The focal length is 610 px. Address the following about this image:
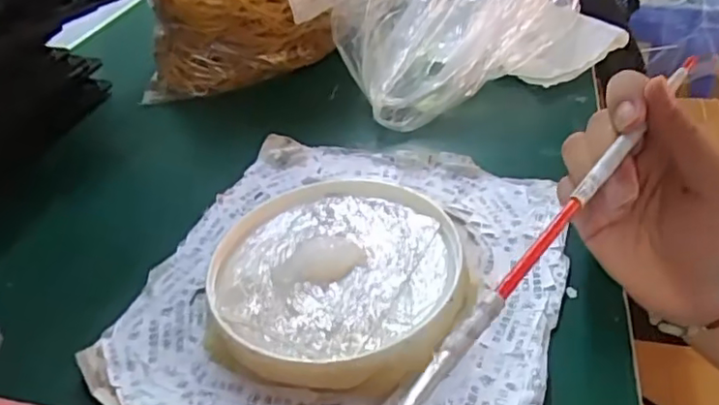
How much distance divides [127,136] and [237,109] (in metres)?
0.080

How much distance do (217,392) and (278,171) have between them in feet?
0.496

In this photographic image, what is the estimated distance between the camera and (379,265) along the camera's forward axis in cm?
29.9

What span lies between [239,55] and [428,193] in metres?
0.190

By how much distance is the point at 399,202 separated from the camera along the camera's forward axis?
33.0 cm

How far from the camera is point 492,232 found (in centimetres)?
32.0

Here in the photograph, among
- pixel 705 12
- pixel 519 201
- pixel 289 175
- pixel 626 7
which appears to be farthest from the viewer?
pixel 705 12

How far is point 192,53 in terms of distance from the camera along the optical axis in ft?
1.519

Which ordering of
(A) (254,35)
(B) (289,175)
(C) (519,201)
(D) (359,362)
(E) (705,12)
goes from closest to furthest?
(D) (359,362) → (C) (519,201) → (B) (289,175) → (A) (254,35) → (E) (705,12)

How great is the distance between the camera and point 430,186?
14.11 inches

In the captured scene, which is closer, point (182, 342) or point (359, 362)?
point (359, 362)

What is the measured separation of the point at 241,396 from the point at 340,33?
27.5 cm

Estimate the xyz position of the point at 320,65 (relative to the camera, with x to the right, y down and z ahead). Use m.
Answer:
(-0.030, -0.111, 0.495)

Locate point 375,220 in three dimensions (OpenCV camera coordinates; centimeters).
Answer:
(0.9, 0.9, 32.3)

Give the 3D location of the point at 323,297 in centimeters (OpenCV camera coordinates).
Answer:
(-1.6, 4.4, 28.5)

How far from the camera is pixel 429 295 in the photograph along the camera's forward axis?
27.7 centimetres

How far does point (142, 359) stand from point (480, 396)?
5.84 inches

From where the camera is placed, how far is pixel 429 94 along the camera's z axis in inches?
16.24

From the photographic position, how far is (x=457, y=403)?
9.73 inches

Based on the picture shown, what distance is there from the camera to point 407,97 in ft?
1.369

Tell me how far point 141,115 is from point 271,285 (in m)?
0.224

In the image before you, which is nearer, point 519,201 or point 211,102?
point 519,201

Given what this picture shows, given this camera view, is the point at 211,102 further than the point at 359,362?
Yes
